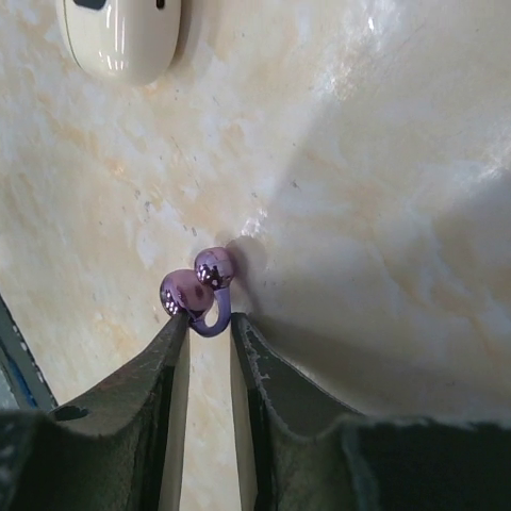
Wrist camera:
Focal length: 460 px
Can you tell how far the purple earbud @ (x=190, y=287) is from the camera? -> 142 millimetres or so.
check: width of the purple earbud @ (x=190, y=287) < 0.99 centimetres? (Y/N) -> N
